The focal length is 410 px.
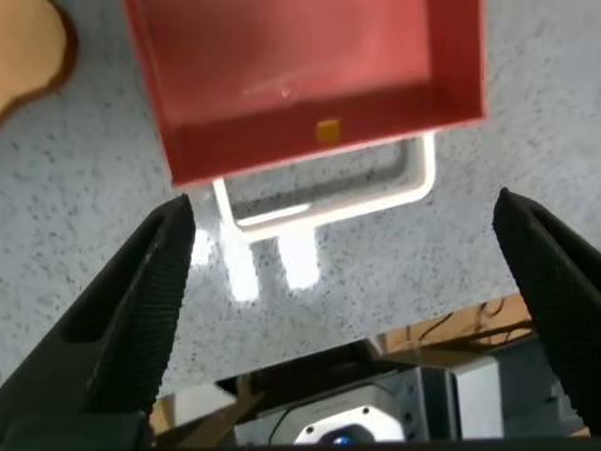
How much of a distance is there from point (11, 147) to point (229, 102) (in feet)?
0.431

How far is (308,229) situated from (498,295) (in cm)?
20.1

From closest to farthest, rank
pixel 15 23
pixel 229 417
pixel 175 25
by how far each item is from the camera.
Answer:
pixel 15 23, pixel 175 25, pixel 229 417

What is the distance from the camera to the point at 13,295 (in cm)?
26.6

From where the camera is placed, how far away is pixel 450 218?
1.097 feet

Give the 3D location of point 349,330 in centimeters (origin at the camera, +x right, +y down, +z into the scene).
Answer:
(4.2, 8.8, 34.0)

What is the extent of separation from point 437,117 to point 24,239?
0.904ft

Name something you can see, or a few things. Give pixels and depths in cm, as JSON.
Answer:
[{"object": "handle", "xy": [421, 176], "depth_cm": 28.1}]

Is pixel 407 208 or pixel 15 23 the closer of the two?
pixel 15 23

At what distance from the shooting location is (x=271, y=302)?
0.314 m

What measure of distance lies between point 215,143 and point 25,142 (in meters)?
0.111

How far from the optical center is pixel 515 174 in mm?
339

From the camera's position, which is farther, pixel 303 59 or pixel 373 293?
pixel 373 293

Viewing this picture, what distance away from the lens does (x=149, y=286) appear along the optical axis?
8.8 cm

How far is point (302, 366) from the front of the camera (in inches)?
17.55

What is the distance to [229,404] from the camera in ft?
1.367

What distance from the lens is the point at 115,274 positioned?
8.8 cm

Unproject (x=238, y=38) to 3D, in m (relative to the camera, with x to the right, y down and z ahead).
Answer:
(-0.039, -0.119, 0.257)
